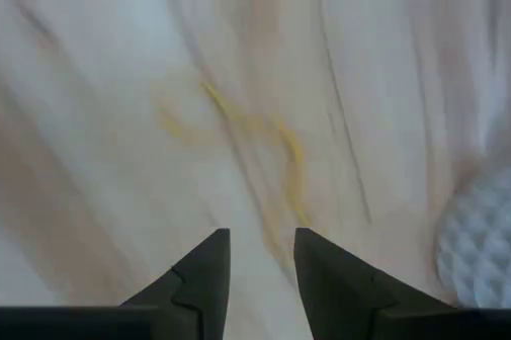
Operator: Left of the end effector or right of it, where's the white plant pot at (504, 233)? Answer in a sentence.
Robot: In this image, the white plant pot at (504, 233) sits on the gripper's right.
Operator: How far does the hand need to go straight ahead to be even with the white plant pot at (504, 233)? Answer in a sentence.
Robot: Depth-wise, along the approach, the white plant pot at (504, 233) lies in front of the fingers by 4 in.
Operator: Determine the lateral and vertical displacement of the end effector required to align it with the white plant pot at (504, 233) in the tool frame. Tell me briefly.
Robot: You'd move 7 in to the right and 2 in down.
